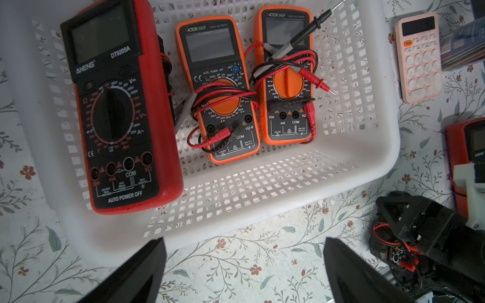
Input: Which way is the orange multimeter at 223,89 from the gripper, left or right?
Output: left
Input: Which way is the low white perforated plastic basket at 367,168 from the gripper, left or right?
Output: right
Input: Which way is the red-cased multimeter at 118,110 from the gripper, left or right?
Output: left
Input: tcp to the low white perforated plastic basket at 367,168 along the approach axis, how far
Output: about 11.3 cm
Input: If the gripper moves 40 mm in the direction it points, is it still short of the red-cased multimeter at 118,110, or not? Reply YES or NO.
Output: YES
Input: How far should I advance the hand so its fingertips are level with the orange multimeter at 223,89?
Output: about 15.7 cm
